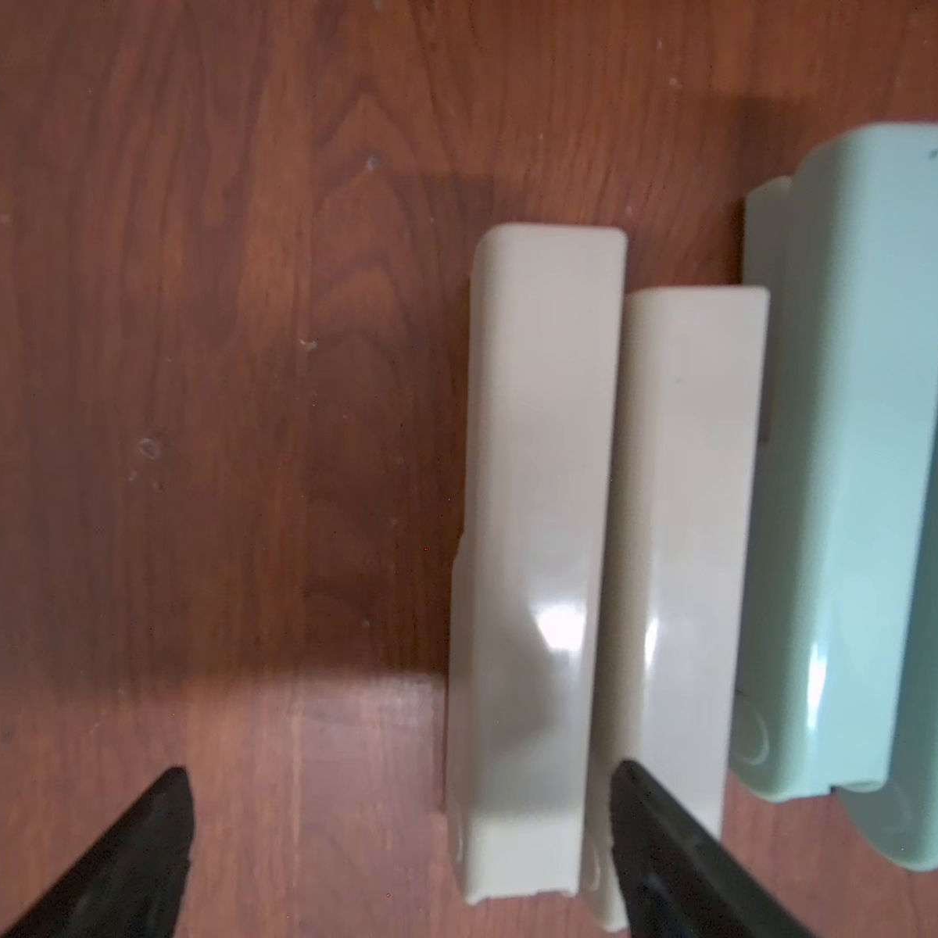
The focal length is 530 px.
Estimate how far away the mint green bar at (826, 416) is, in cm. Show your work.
Physical span ≈ 14.0 cm
Endpoints: (775, 799), (866, 126)
Apparent span = sqrt((866 - 775)^2 + (799 - 126)^2) = 679 px
Distance from the camera = focal length * physical span / apparent span = 530 * 14.0 / 679 = 10.9 cm
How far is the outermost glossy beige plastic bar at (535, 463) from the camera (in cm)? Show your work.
Physical span ≈ 12.7 cm
Endpoints: (507, 896), (551, 226)
Apparent span = sqrt((551 - 507)^2 + (896 - 226)^2) = 671 px
Distance from the camera = focal length * physical span / apparent span = 530 * 12.7 / 671 = 10.0 cm
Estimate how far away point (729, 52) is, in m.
0.128
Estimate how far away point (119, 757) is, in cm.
13.4
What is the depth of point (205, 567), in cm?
13.0
